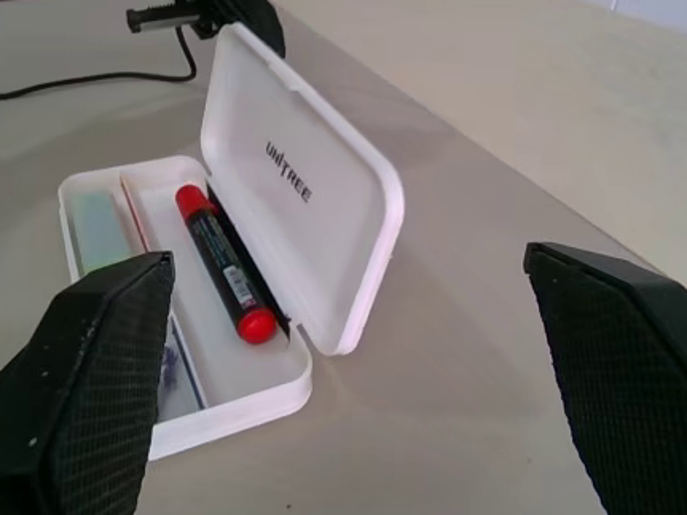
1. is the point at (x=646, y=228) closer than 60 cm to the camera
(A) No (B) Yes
(B)
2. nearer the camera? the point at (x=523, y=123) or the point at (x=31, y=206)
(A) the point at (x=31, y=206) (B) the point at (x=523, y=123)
(A)
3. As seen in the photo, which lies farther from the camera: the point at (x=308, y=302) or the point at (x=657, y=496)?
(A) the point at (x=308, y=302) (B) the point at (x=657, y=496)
(A)
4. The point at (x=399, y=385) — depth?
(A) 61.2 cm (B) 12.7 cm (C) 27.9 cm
(C)
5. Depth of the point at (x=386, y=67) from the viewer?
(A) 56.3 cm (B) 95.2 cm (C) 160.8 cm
(A)
